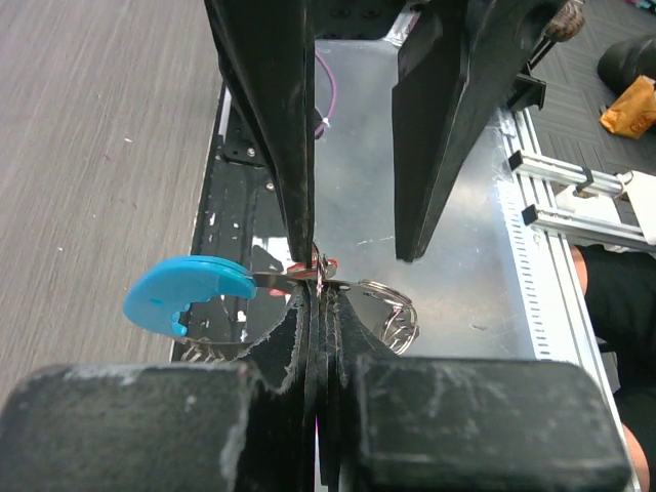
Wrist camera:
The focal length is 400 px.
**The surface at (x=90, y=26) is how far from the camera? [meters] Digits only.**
0.549

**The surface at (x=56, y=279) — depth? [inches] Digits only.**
15.8

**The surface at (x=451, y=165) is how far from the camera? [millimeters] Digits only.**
115

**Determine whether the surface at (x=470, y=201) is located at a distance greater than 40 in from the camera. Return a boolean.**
False

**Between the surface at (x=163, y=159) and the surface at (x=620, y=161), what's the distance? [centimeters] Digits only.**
275.2

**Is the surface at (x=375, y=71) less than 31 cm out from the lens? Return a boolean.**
False

